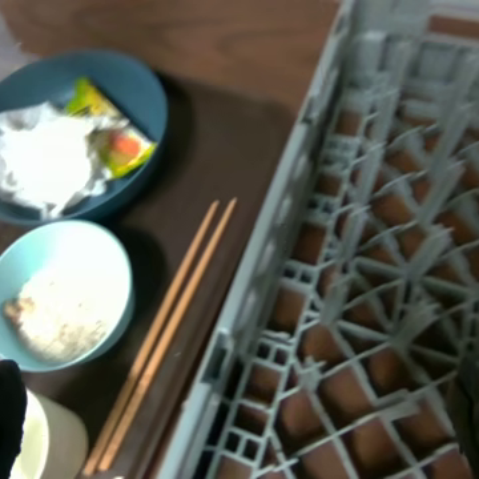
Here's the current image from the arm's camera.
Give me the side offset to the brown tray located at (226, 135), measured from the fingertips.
left 0.006 m
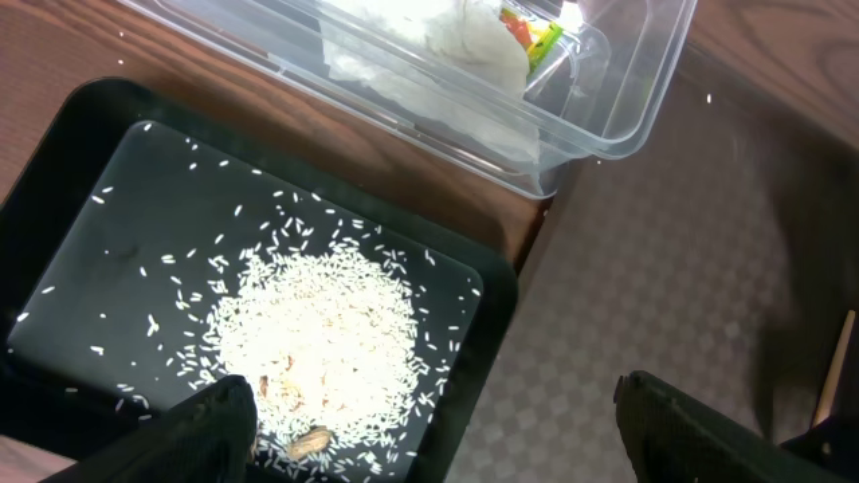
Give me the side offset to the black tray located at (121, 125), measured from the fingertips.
left 0.189 m
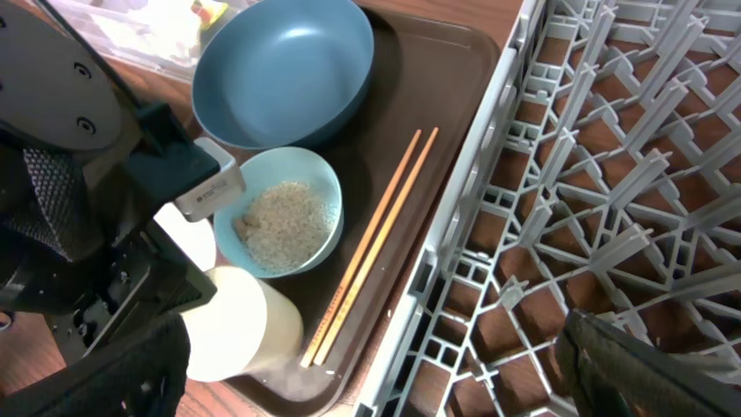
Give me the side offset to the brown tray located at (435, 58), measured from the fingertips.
right 0.071 m
